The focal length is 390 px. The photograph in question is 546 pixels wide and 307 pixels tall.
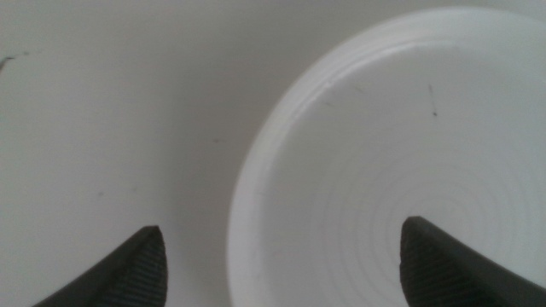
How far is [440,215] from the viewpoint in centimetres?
17.8

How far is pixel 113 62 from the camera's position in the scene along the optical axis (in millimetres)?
165

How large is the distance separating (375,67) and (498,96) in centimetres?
5.9

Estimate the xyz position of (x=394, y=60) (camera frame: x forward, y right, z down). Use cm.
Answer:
(17.4, 5.5, -4.2)

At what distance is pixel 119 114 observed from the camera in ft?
0.545

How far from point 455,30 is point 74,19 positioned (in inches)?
6.55

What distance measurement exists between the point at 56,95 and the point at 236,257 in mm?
104

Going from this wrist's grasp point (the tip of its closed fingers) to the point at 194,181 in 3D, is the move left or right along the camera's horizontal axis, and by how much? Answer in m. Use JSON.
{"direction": "left", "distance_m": 0.038}

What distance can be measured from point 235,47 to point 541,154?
0.150 meters

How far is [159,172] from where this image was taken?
169 mm

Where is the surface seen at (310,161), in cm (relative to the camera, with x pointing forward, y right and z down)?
(17.3, 1.7, 0.4)

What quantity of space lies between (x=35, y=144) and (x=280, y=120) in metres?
0.104

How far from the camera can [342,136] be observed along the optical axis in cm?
17.3

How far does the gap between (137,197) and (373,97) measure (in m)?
0.113

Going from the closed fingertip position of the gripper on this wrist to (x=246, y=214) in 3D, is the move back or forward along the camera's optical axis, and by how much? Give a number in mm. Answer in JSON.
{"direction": "forward", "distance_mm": 52}

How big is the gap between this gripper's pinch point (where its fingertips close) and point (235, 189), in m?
0.058

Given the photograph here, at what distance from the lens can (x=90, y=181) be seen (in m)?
0.167

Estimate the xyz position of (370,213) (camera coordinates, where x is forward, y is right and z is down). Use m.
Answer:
(0.175, 0.044, 0.027)

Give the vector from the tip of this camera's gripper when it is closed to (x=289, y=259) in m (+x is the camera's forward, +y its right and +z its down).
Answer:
(0.054, 0.004, 0.017)

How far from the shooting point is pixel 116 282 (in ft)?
0.288

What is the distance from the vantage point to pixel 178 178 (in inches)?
6.68

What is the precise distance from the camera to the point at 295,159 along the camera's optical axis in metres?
0.173
